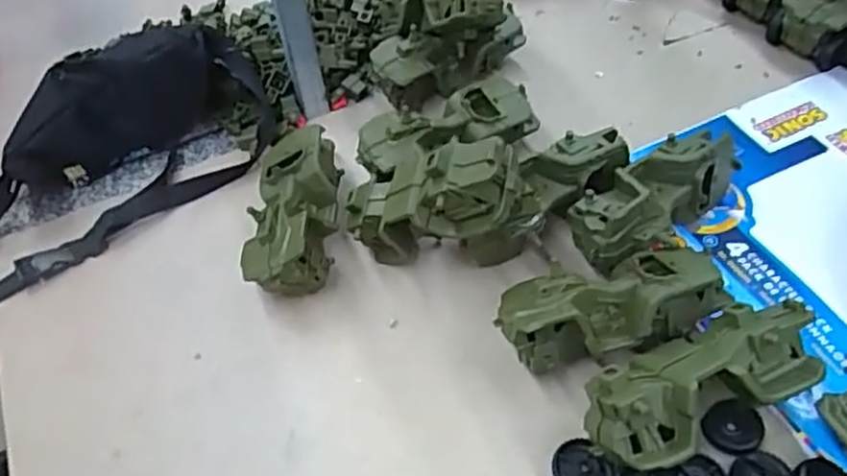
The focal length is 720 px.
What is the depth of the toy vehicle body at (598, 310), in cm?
58.5
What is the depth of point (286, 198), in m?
0.65
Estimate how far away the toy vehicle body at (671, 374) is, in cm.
52.1
